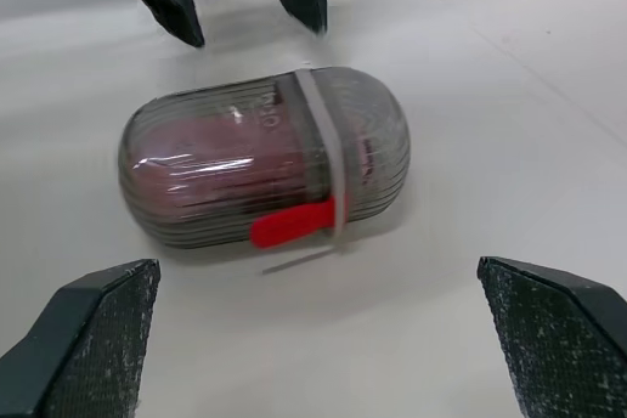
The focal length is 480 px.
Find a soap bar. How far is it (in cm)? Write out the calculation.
Pixel: (218, 159)
Opposite edges: (121, 182), (407, 132)
Size in pixels = √((407 − 121)² + (182 − 132)²) = 290 px
True size ≈ 11.1 cm
Depth = focal length × true size ÷ size in pixels = 480 × 11.1 ÷ 290 = 18.4 cm
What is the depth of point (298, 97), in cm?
18.8
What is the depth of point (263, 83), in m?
0.197
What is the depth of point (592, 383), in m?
0.067
